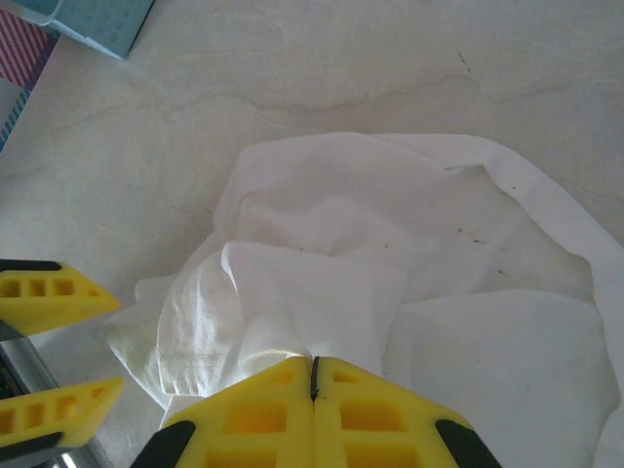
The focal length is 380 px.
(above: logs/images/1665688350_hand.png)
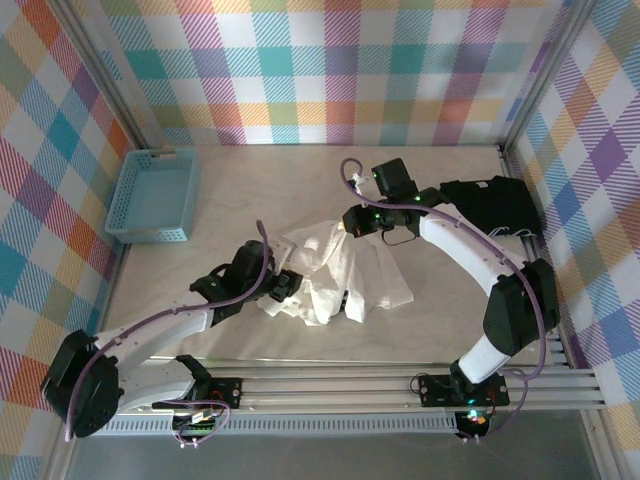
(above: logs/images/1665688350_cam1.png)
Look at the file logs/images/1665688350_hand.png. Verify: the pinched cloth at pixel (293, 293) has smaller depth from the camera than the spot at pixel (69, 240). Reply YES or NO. YES.
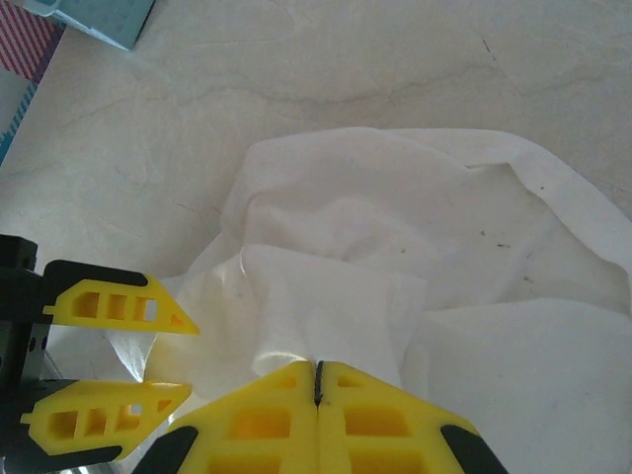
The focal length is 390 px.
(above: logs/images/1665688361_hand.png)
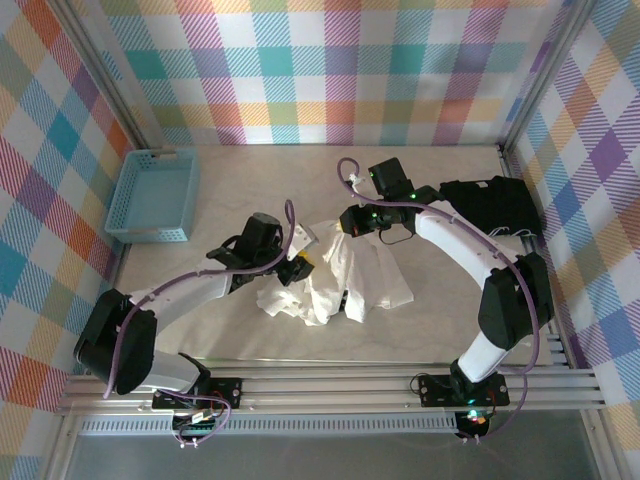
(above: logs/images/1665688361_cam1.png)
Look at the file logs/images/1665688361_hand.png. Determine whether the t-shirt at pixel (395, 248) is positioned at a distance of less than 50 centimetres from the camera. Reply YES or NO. YES.
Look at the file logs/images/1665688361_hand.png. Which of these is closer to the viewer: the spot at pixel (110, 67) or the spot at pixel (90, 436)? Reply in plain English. Out of the spot at pixel (110, 67) and the spot at pixel (90, 436), closest to the camera is the spot at pixel (90, 436).
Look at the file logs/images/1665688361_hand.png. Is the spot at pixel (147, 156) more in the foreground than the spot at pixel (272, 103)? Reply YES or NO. NO.
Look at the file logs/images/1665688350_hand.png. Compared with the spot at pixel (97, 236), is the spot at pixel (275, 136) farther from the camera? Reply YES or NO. NO.
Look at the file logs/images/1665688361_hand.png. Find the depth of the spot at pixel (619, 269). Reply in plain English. The z-distance from the camera to the spot at pixel (619, 269) is 20.2 centimetres.
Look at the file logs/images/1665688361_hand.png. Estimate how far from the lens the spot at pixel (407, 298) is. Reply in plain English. The depth of the spot at pixel (407, 298) is 19.7 centimetres.
